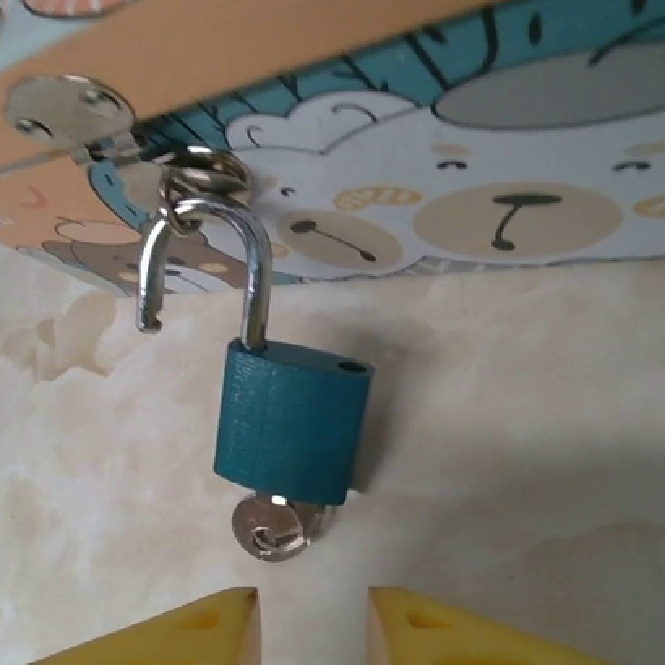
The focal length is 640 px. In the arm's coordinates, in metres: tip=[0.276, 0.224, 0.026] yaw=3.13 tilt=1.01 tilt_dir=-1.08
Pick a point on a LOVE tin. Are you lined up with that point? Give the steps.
LOVE tin: pixel (570, 161)
Where the gripper would land if it went straight down: (374, 621)
Offset right in the picture ≈ 0.048 m
Offset up in the picture ≈ 0.050 m
Picture right, in the arm's axes = (cos(yaw), sin(yaw)) = (cos(3.13), sin(3.13)) = (-1.000, 0.012)
Picture up, in the arm's axes = (-sin(yaw), cos(yaw)) = (-0.012, -1.000)
Move = offset right * picture right + offset up * picture up = 0.048 * (-1.000, 0.012) + 0.050 * (-0.012, -1.000) = (-0.049, -0.049) m
Goal = tip + move = (0.276, 0.224) + (-0.049, -0.049) = (0.227, 0.175) m
Length of the move = sqrt((-0.049)^2 + (-0.049)^2) = 0.069 m
Lined up (within 0.02 m)? 0.069 >= 0.02, so no
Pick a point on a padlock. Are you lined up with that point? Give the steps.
Padlock: pixel (291, 424)
Where the gripper would land if it went straight down: (374, 621)
Offset right in the picture ≈ 0.000 m
Offset up in the picture ≈ 0.029 m
Picture right, in the arm's axes = (cos(yaw), sin(yaw)) = (cos(3.13), sin(3.13)) = (-1.000, 0.012)
Picture up, in the arm's axes = (-sin(yaw), cos(yaw)) = (-0.012, -1.000)
Move = offset right * picture right + offset up * picture up = 0.000 * (-1.000, 0.012) + 0.029 * (-0.012, -1.000) = (0.000, -0.029) m
Goal = tip + move = (0.276, 0.224) + (0.000, -0.029) = (0.276, 0.195) m
Length of the move = sqrt(0.000^2 + (-0.029)^2) = 0.029 m
Lined up (within 0.02 m)? 0.029 >= 0.02, so no
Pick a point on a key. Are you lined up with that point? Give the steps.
Key: pixel (274, 526)
Where the gripper would land if it went straight down: (374, 621)
Offset right in the picture ≈ -0.016 m
Offset up in the picture ≈ 0.016 m
Picture right, in the arm's axes = (cos(yaw), sin(yaw)) = (cos(3.13), sin(3.13)) = (-1.000, 0.012)
Picture up, in the arm's axes = (-sin(yaw), cos(yaw)) = (-0.012, -1.000)
Move = offset right * picture right + offset up * picture up = -0.016 * (-1.000, 0.012) + 0.016 * (-0.012, -1.000) = (0.016, -0.016) m
Goal = tip + move = (0.276, 0.224) + (0.016, -0.016) = (0.292, 0.208) m
Length of the move = sqrt(0.016^2 + (-0.016)^2) = 0.023 m
Lined up (within 0.02 m)? 0.023 >= 0.02, so no
